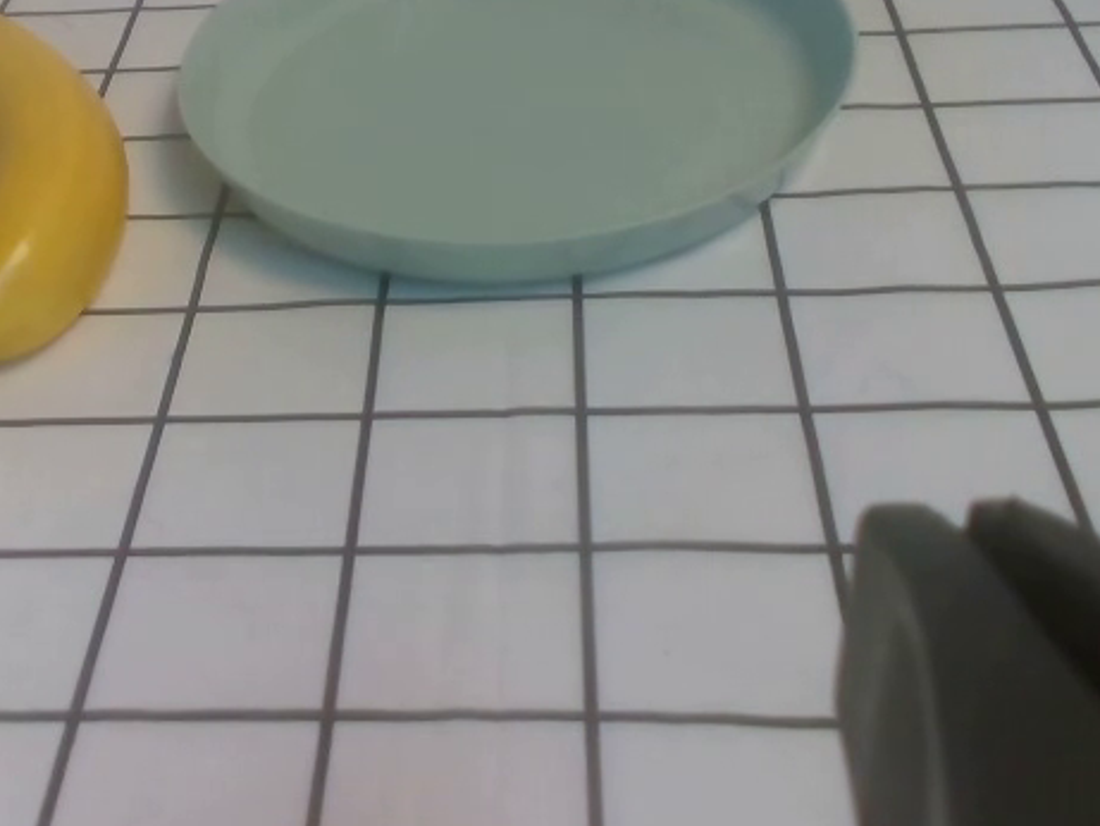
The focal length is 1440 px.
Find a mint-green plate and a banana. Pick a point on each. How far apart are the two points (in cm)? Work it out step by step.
Mint-green plate: at (561, 84), depth ≈ 46.4 cm
Banana: at (20, 268), depth ≈ 37.0 cm
Gap in the image plane ≈ 16.1 cm
Depth gap = 46.4 − 37.0 = 9.4 cm
Straight-line distance = √(gap in the image plane² + depth gap²) = √(16.1² + 9.4²) = 18.6 cm
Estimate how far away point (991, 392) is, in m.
0.340
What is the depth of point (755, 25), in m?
0.473
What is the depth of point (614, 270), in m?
0.391
